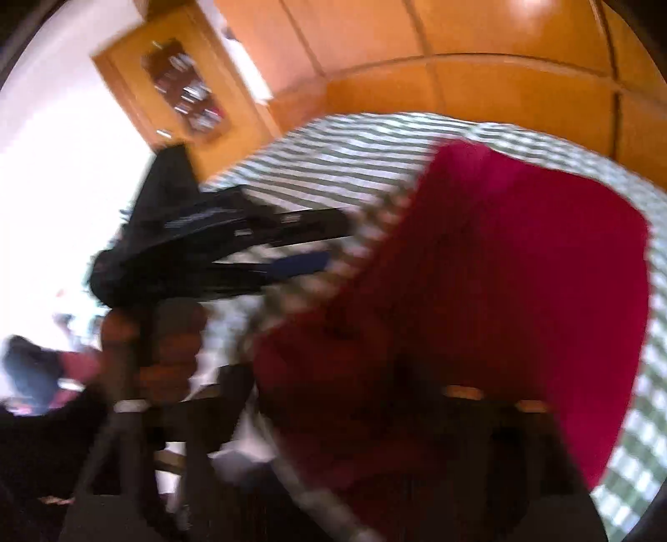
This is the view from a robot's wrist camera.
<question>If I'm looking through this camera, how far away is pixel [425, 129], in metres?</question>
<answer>Approximately 0.38 m.</answer>
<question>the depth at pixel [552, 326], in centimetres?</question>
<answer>It's 12 cm away.</answer>
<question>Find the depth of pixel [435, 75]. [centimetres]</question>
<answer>39 cm.</answer>
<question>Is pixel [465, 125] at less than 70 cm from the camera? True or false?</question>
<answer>true</answer>
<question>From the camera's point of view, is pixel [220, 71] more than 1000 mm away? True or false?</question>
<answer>true</answer>
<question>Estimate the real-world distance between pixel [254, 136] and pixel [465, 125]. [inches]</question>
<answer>About 88 in.</answer>
